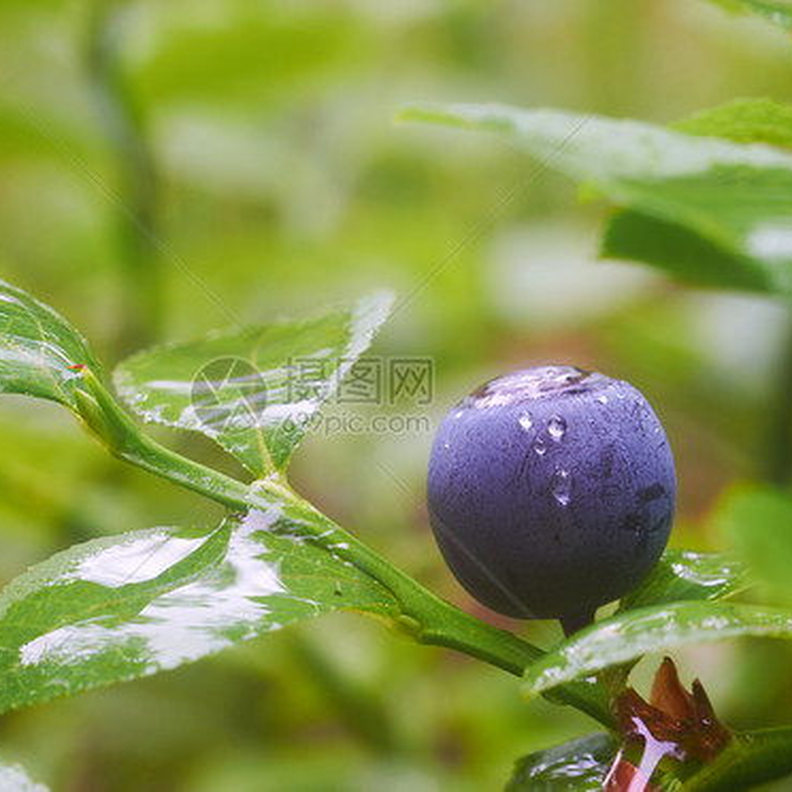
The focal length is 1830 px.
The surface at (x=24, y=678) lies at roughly 56 millimetres from the camera.
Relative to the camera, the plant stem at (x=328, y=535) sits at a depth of 59 millimetres.
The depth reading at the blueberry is 59 millimetres.
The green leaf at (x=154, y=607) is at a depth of 56 millimetres.
